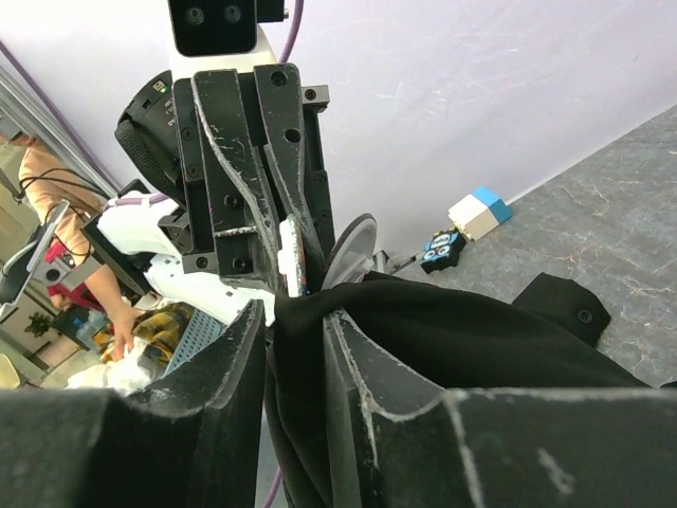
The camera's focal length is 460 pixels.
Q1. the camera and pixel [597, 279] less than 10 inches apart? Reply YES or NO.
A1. NO

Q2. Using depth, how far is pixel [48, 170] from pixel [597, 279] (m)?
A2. Roughly 0.77 metres

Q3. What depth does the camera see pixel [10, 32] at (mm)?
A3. Roughly 618 millimetres

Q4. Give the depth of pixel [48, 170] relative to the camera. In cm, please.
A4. Roughly 69 centimetres

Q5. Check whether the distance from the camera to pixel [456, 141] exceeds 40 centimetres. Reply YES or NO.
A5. YES

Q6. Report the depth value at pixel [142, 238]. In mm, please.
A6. Roughly 465 millimetres

